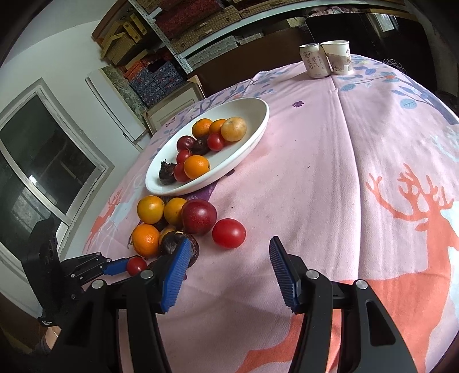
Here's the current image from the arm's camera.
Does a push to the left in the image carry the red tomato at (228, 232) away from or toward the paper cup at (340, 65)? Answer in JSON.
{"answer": "away from"}
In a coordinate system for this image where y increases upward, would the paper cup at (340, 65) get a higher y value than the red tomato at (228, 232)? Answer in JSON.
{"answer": "yes"}
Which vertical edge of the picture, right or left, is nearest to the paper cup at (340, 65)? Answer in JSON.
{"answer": "right"}
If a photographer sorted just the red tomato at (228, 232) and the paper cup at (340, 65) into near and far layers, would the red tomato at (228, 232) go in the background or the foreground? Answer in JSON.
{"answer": "the foreground"}
